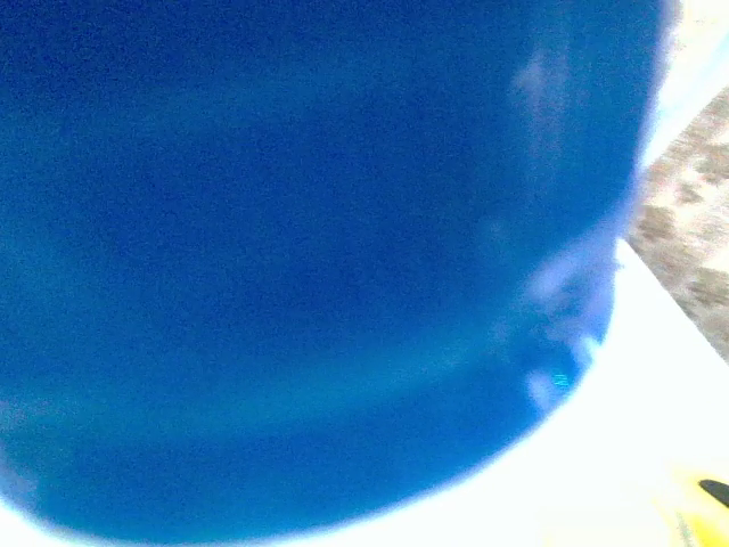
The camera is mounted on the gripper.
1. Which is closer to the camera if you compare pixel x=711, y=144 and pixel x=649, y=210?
Pixel x=711, y=144
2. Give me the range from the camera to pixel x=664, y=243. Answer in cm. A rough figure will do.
Around 77 cm
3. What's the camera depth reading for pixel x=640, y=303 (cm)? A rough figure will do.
Around 66 cm
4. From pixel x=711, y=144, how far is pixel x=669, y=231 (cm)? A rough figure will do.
Around 15 cm
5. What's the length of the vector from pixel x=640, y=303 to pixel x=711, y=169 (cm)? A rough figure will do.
Around 25 cm
